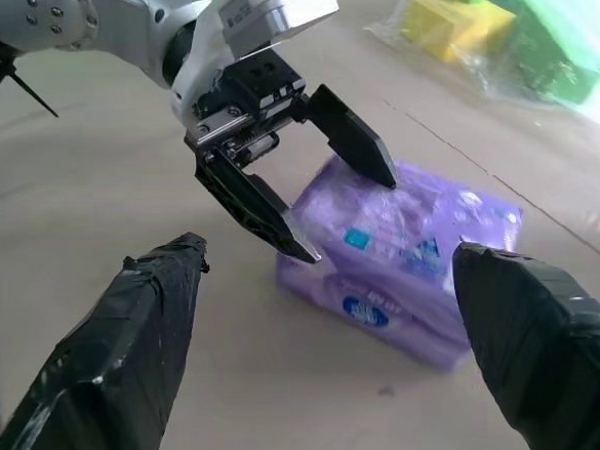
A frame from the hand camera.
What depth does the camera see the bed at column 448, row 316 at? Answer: Not in frame
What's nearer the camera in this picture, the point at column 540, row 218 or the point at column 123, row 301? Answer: The point at column 123, row 301
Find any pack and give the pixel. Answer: column 424, row 256
